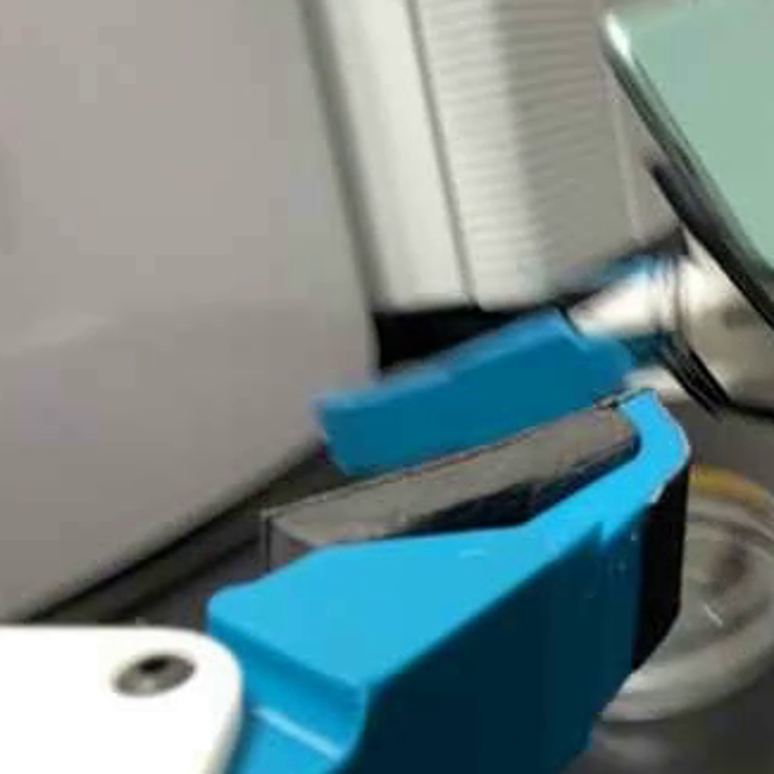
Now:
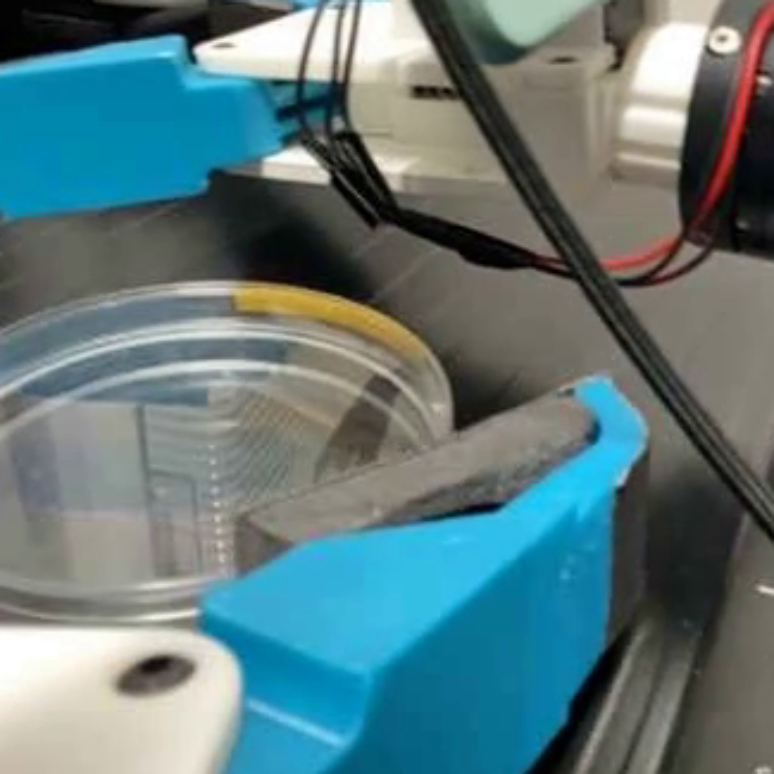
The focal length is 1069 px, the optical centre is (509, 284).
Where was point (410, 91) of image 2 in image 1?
[723, 323]
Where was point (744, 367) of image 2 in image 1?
out of view
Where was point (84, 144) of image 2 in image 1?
[515, 395]
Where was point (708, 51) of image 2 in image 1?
out of view
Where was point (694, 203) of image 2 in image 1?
out of view
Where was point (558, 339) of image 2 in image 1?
out of view
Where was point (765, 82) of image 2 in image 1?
out of view
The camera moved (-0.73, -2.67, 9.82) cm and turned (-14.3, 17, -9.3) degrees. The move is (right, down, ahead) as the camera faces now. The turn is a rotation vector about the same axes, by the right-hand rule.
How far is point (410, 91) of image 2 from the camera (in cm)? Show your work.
In image 1: (723, 323)
Lens distortion: small
With the camera's turn undone = (723, 323) rotated by (14.3, -17, 9.3) degrees = (416, 62)
Parallax in y = 62 − 91 = -29 px
Pixels from centre = 62 − 284 = -222 px
Depth = (focal length × move down − pixels from centre × move ahead) / parallax = (1069 × (-2.67) − (-222) × 9.82) / (-29) = (-2854.23 − (-2180.04)) / (-29) = -674.19 / (-29) = 23.2 cm
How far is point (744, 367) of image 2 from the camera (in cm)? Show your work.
In image 1: out of view, so can't triangulate
Depth ≈ 24.3 cm
